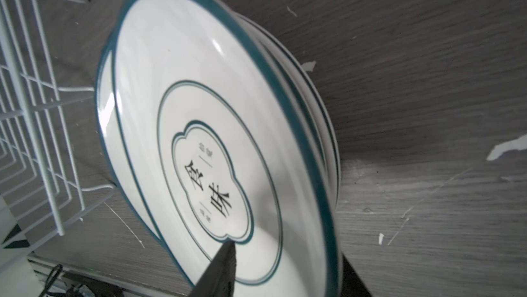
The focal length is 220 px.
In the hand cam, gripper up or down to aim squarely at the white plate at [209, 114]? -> Should be up.
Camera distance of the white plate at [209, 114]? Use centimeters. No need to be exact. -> It's about 10cm away.
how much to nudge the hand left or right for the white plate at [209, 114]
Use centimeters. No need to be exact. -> Close to 4cm left.
